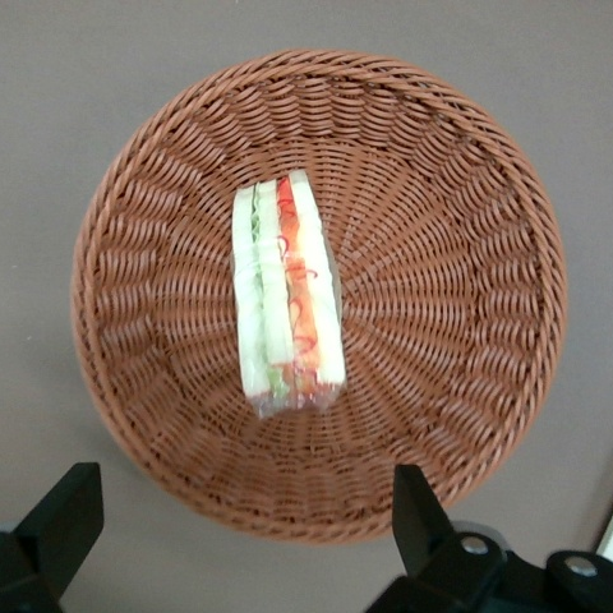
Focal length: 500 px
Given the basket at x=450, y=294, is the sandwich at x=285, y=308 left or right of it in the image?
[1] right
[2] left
2

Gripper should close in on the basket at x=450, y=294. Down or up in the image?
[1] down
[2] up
2

